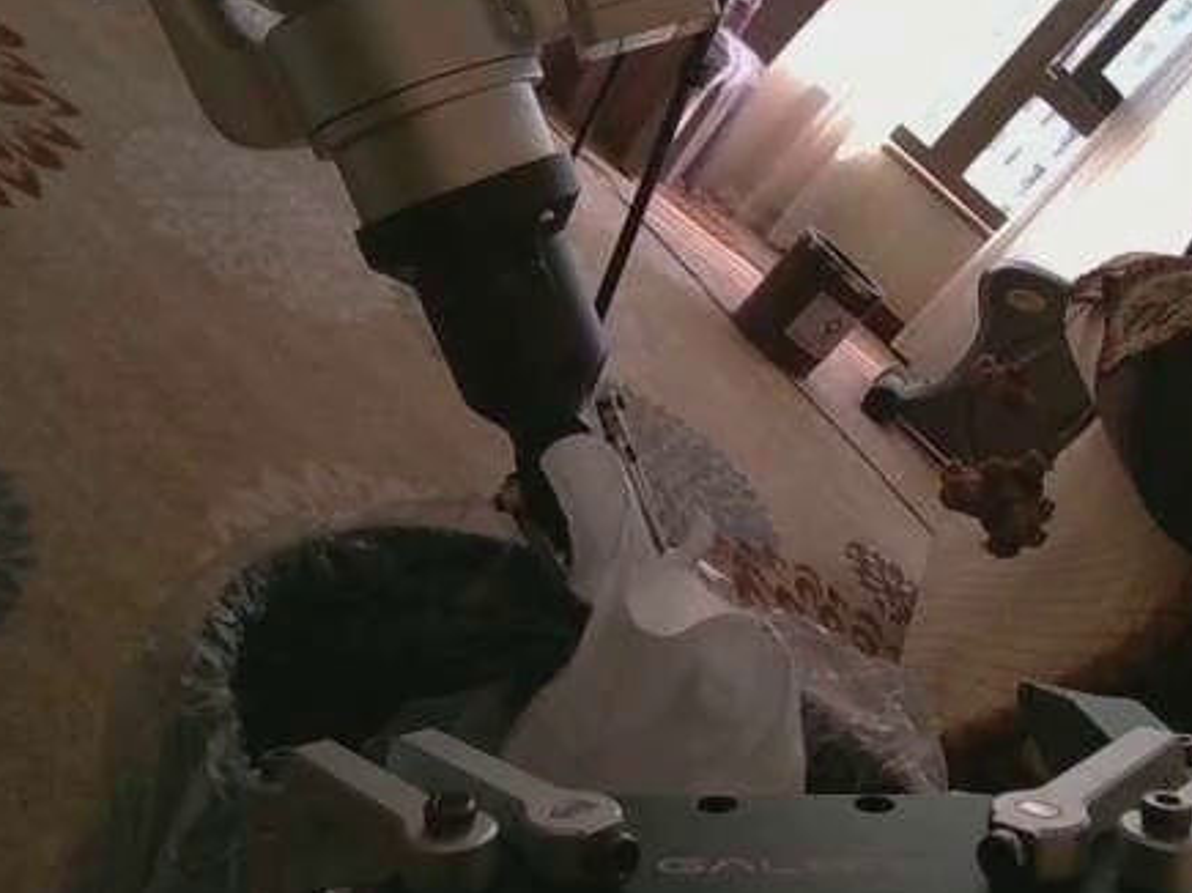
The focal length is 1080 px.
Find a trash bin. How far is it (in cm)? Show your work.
Location: (812, 297)
Edges: (761, 351), (849, 259)
Apparent size = sqrt((849 - 761)^2 + (351 - 259)^2) = 127 px
Real size ≈ 27.1 cm
Depth = focal length * real size / apparent size = 1080 * 27.1 / 127 = 230.5 cm
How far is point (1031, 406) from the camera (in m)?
2.578
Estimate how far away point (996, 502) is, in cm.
87.8
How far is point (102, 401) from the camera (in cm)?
84.1
